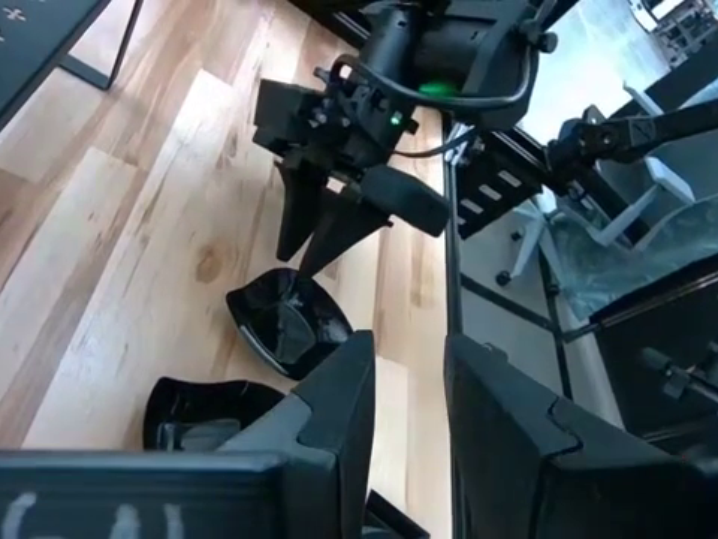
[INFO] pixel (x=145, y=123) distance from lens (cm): 40.0
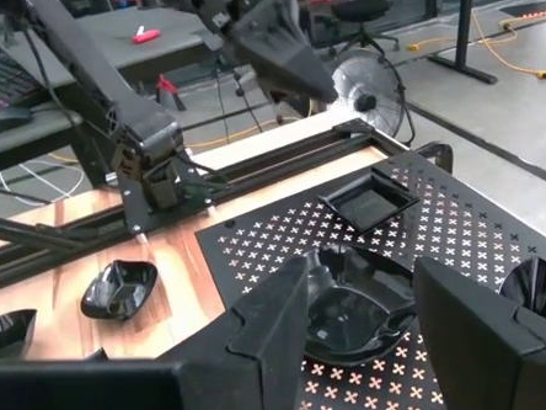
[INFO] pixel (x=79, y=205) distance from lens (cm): 72.2
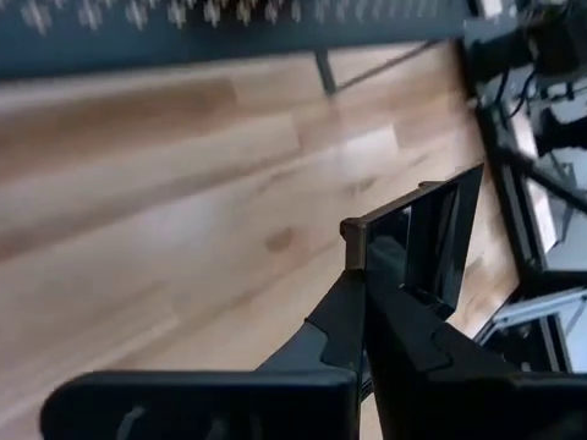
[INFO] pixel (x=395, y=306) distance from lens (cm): 8.1
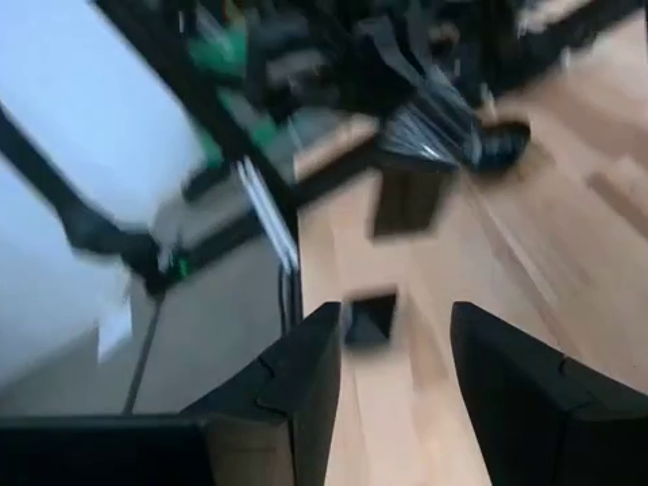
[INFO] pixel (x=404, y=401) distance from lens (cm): 34.7
